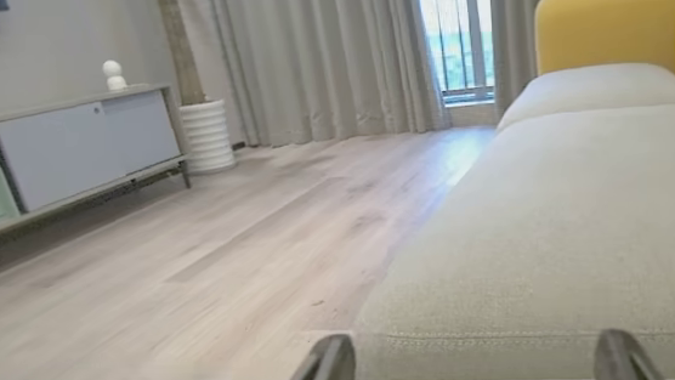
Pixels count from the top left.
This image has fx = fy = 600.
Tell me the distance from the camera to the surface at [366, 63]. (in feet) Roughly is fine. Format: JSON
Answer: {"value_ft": 13}
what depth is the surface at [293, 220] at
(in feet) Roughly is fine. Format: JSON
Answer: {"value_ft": 8}
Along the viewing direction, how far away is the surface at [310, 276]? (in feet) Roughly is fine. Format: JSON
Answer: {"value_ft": 6}
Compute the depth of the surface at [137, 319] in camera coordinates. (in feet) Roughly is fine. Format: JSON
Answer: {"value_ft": 5}
